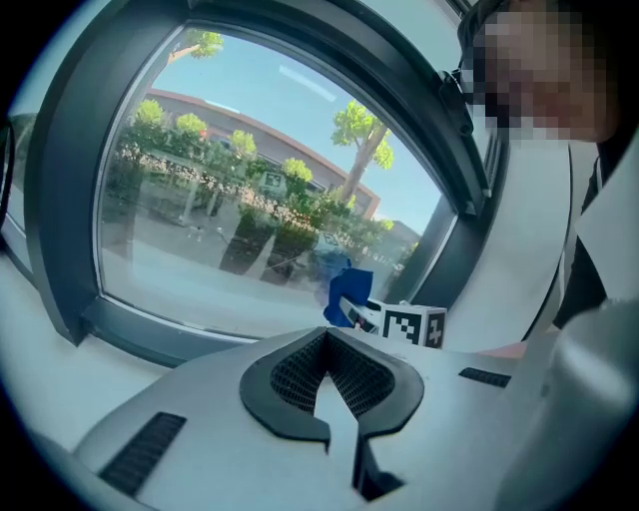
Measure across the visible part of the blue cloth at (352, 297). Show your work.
Physical span: about 8.0 cm
Endpoints: (329, 291), (366, 302)
Apparent span = sqrt((366 - 329)^2 + (302 - 291)^2) = 39 px
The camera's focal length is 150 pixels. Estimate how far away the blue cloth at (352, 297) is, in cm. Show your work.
Depth = focal length * physical span / apparent span = 150 * 8.0 / 39 = 30.8 cm
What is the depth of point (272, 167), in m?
0.242
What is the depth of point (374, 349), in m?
0.073
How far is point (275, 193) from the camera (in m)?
0.265
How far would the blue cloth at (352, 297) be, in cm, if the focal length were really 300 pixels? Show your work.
Depth = focal length * physical span / apparent span = 300 * 8.0 / 39 = 61.5 cm
